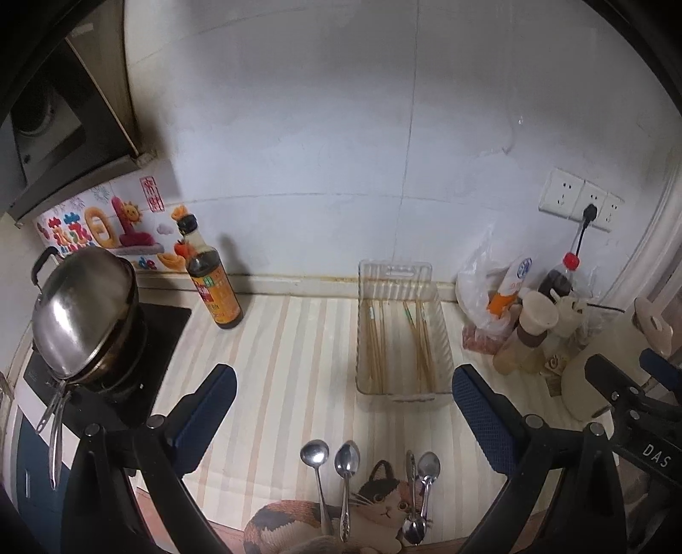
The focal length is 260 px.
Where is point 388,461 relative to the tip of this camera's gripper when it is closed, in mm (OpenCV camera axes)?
(71, 228, 200)

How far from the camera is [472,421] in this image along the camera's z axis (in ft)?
0.270

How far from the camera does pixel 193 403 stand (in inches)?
2.86

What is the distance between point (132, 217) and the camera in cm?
42.9

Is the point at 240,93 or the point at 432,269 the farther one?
the point at 432,269

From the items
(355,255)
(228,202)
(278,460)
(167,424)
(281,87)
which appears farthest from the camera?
(355,255)

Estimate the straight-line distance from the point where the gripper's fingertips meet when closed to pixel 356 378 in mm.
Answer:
326

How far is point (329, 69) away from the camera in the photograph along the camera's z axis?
251 millimetres

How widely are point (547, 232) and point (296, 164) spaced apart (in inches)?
19.22

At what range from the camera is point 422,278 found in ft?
1.700

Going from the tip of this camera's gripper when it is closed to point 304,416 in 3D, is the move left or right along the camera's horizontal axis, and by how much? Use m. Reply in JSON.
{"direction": "left", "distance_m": 0.061}

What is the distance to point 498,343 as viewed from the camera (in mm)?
442

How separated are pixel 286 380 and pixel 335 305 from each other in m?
0.190

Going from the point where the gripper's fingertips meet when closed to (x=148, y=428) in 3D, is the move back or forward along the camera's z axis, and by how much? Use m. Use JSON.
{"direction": "back", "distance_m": 0.074}

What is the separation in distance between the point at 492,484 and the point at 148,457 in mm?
463

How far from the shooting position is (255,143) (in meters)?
0.335

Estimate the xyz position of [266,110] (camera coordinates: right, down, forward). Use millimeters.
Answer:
(-107, -252, 295)

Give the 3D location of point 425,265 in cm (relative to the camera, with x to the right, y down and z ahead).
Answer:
(16.3, -4.5, 49.6)

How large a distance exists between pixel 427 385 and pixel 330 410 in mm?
172

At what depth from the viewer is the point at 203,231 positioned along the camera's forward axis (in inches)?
18.25

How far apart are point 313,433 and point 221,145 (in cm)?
47.5

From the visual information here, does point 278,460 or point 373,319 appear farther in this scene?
point 373,319

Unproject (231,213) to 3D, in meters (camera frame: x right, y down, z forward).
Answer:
(-0.202, -0.137, 0.432)

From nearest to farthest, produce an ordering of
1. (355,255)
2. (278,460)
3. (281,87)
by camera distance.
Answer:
(281,87)
(278,460)
(355,255)

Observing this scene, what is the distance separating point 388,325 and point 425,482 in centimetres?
30.3

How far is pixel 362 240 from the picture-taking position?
0.466 meters

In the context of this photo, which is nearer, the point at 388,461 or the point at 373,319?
the point at 388,461
